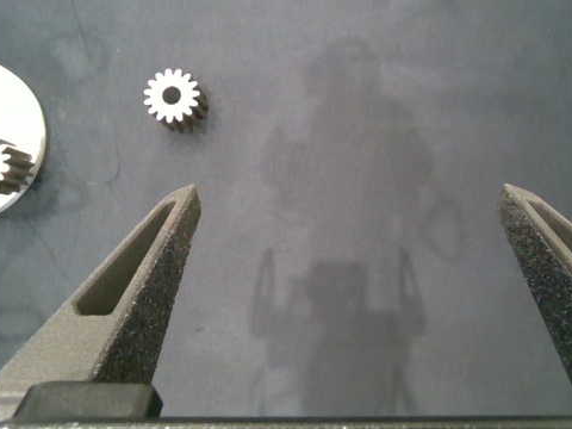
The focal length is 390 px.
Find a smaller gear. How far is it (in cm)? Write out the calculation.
Pixel: (176, 101)
Opposite edges: (158, 118), (196, 81)
Size in the image = √((196 − 158)² + (118 − 81)²) = 53 px
Real size ≈ 4.0 cm
Depth = focal length × real size ÷ size in the image = 390 × 4.0 ÷ 53 = 29.4 cm
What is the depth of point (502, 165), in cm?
30.7
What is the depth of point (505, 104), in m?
0.312
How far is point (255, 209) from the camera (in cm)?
30.6
